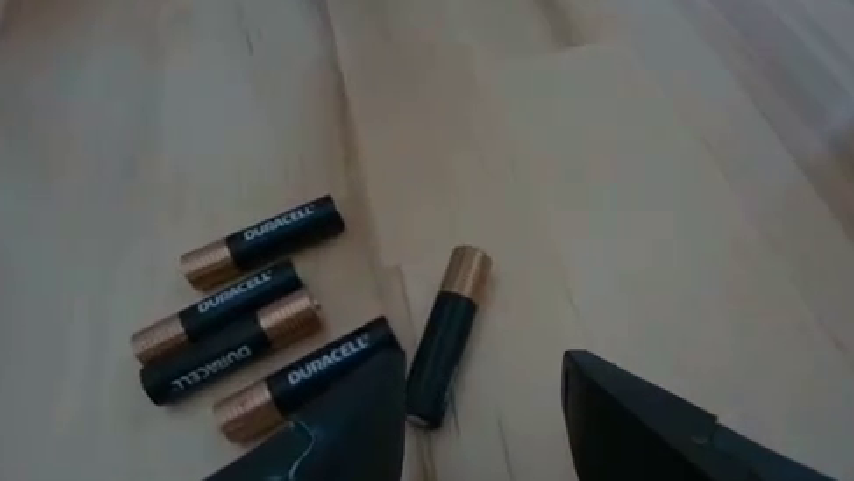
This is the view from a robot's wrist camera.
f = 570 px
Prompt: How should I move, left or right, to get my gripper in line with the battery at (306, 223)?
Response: left

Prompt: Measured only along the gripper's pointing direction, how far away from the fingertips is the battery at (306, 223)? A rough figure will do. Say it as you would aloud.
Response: two inches

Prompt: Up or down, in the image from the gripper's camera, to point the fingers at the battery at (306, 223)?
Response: up

